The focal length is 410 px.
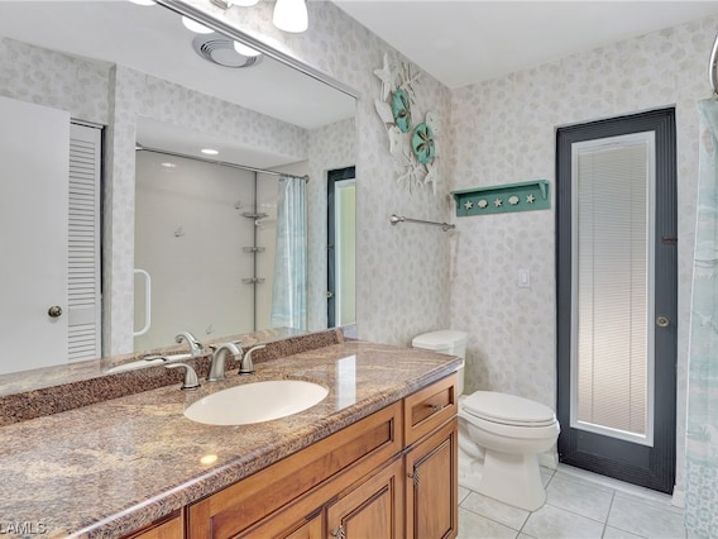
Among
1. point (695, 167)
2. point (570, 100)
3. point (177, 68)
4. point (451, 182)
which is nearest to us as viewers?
point (177, 68)

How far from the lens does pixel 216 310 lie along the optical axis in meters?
1.43

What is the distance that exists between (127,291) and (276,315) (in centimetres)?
56

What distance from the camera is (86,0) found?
1.12m

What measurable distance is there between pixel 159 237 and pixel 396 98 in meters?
1.51

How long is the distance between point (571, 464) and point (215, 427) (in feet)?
7.39

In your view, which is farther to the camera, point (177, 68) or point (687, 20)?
point (687, 20)

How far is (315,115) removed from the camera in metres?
1.82

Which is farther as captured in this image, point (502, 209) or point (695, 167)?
point (502, 209)

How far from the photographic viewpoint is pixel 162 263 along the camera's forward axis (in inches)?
50.5

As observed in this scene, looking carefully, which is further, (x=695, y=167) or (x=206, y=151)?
(x=695, y=167)

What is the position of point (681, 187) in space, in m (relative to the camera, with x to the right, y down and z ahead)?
(1.58, -0.40, 1.96)

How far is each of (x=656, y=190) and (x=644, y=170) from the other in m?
0.13

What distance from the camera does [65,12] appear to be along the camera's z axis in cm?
107

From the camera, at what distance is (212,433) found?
2.87 feet

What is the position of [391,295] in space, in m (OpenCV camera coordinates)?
(0.18, 0.14, 2.24)

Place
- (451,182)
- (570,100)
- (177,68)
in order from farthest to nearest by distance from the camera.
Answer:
(451,182)
(570,100)
(177,68)

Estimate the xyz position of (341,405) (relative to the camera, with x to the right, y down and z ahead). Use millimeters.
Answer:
(-43, 347, 1043)

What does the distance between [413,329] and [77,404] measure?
1.70 m

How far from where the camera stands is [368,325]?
2.09 metres

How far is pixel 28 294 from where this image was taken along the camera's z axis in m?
1.03

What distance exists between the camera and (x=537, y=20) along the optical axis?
1.98 m

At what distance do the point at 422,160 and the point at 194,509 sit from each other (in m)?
2.14
